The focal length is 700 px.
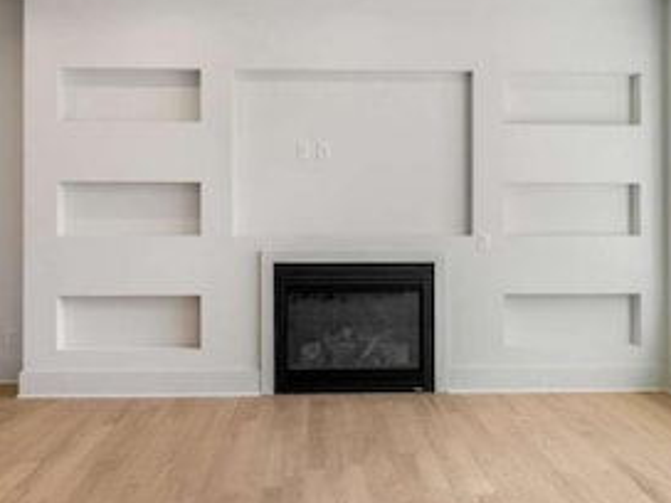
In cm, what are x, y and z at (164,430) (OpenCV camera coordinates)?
(-100, 103, 422)

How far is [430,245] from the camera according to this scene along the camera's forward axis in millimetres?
5033

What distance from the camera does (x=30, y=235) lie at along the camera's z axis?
4.92 metres

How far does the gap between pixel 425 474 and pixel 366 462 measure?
33 centimetres

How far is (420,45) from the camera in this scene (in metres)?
4.94

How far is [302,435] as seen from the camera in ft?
13.5

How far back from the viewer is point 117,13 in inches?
191

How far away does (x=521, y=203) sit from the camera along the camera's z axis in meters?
5.10

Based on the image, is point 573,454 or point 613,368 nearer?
point 573,454

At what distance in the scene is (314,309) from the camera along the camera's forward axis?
5027 mm

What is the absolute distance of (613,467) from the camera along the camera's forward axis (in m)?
3.54

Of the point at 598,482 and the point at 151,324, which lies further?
the point at 151,324

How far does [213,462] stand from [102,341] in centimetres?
179

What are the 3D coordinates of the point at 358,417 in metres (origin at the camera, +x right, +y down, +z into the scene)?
(0.15, 1.02, 4.45)

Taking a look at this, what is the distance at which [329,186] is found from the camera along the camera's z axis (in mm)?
5080

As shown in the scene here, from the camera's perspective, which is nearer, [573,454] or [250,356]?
[573,454]

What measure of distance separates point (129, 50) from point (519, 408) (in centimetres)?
360

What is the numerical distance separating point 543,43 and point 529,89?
35 cm

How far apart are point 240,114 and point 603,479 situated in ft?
10.8

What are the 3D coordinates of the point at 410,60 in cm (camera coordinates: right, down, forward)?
(54, -137, 495)

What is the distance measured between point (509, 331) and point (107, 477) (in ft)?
9.59
